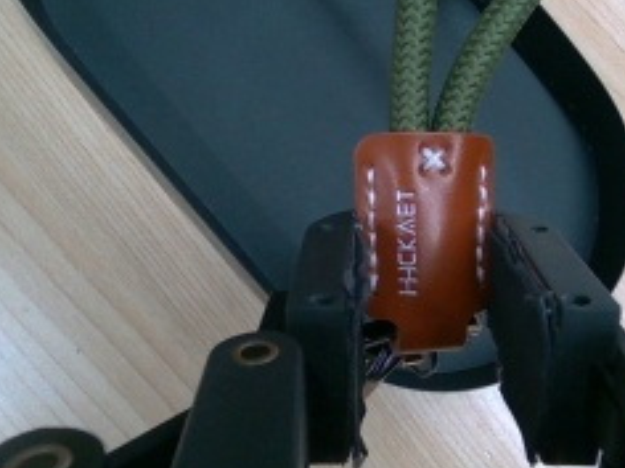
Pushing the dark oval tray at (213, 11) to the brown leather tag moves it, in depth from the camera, closer
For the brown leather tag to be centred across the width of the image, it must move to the left.
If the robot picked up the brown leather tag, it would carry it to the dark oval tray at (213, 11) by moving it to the left in the frame.
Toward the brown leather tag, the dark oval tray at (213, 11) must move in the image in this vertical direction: down.
